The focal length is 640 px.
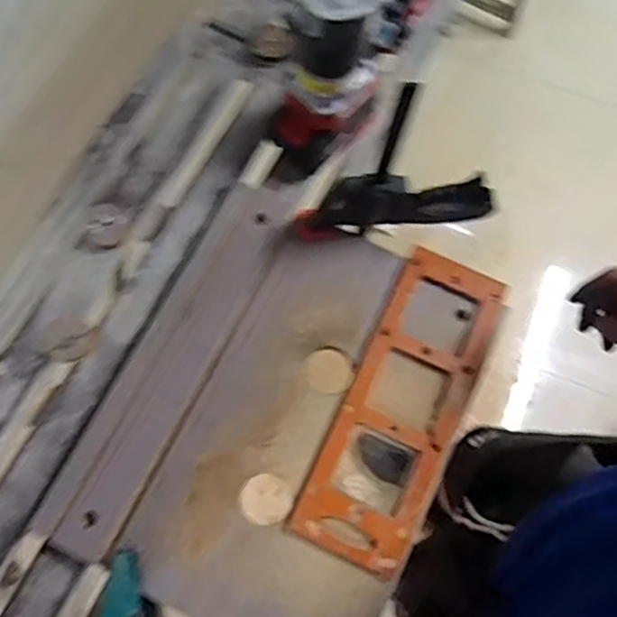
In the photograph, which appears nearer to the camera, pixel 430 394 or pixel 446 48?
pixel 430 394

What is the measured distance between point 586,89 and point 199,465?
1.529m

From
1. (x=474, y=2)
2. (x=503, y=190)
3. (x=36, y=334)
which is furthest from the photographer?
(x=503, y=190)

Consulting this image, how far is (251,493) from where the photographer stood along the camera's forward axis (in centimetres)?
61.8

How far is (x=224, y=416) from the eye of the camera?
631 millimetres

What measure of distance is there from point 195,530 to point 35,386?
0.719ft

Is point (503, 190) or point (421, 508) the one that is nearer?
point (421, 508)

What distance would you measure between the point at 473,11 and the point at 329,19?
4.314ft

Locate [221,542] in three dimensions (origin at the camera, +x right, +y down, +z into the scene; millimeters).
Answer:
(-82, 221, 603)

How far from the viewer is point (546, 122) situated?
5.629 ft

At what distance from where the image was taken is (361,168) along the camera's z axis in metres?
0.743

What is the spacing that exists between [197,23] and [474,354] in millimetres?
518

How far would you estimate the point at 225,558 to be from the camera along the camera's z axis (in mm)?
599

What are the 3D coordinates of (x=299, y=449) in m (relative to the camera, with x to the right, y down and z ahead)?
(-0.008, 0.139, 0.629)

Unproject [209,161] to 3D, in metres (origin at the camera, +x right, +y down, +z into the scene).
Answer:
(-0.113, -0.169, 0.732)

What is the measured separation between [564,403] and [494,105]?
2.656ft

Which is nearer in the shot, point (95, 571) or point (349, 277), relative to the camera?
point (95, 571)

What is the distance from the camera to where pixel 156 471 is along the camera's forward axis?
61.5 centimetres

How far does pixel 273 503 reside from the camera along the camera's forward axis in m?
0.617

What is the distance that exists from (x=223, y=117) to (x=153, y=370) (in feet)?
0.995

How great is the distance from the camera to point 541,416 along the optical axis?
1.514 m

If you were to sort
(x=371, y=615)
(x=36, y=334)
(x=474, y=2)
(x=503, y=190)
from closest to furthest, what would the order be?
(x=371, y=615) → (x=36, y=334) → (x=474, y=2) → (x=503, y=190)

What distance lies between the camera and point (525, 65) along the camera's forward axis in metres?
1.682
